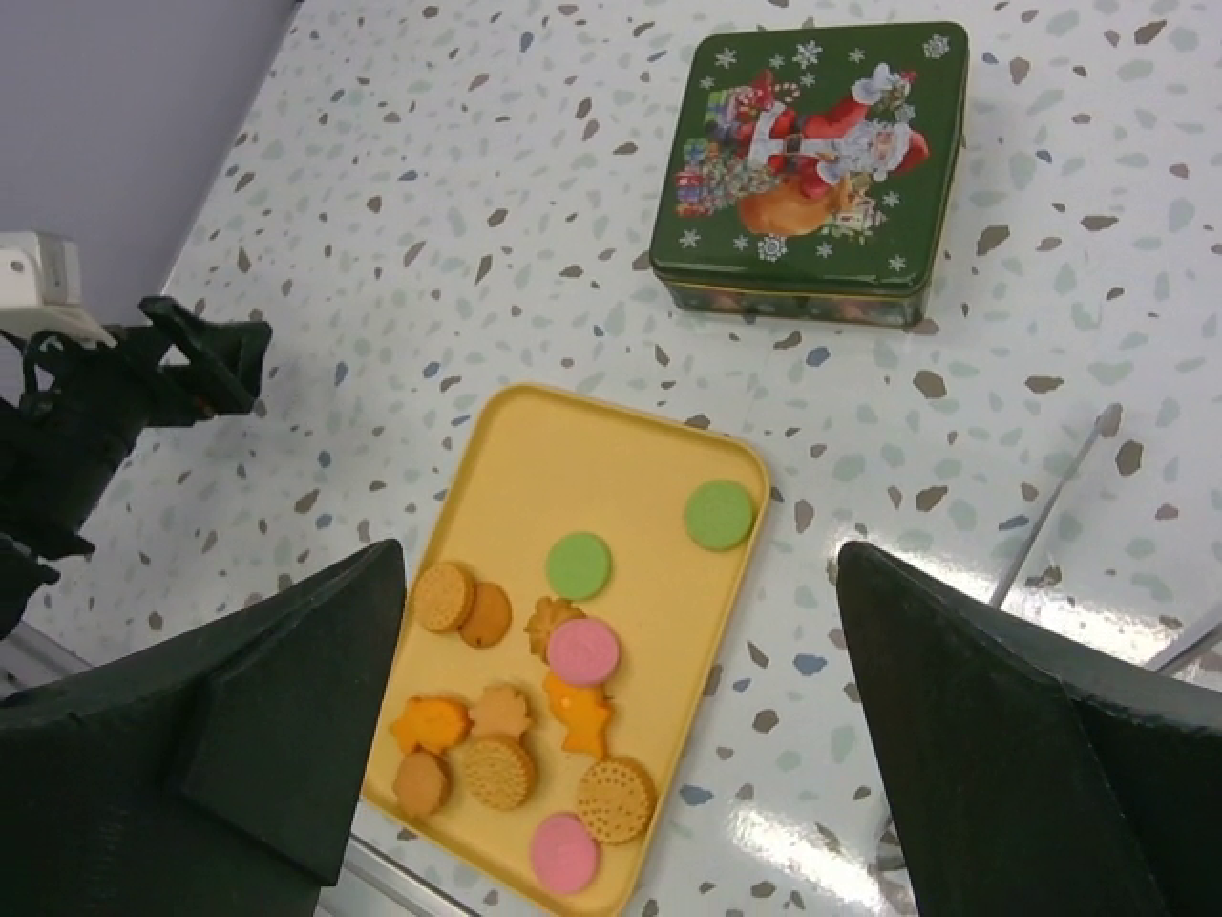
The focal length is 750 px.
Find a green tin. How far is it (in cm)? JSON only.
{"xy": [821, 134], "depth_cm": 45.0}
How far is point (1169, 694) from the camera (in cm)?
7.5
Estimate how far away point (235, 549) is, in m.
0.609
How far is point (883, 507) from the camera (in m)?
0.448
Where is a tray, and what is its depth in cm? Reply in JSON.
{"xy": [558, 463], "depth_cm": 52.6}
